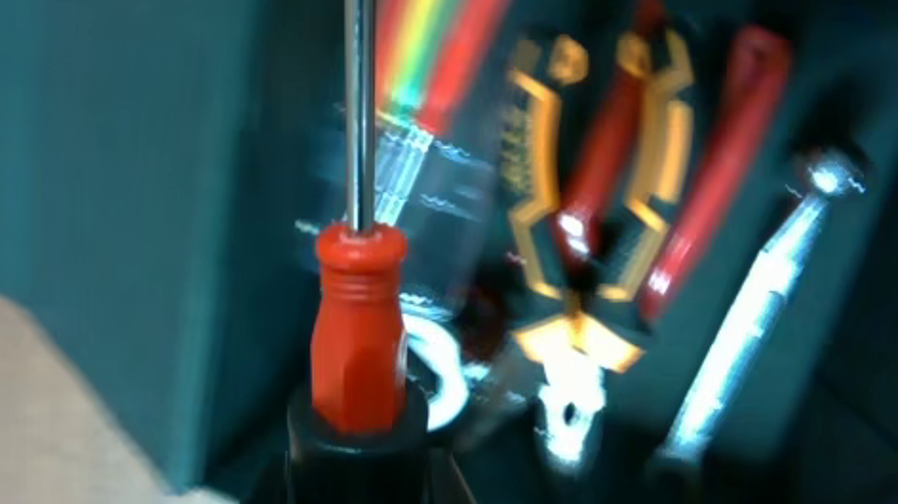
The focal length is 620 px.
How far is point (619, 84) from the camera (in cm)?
18.8
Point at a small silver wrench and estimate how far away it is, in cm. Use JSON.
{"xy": [832, 177], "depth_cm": 17.6}
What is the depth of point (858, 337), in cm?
17.8
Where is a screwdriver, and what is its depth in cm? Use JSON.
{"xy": [368, 253], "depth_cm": 7.2}
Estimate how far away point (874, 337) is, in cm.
16.8
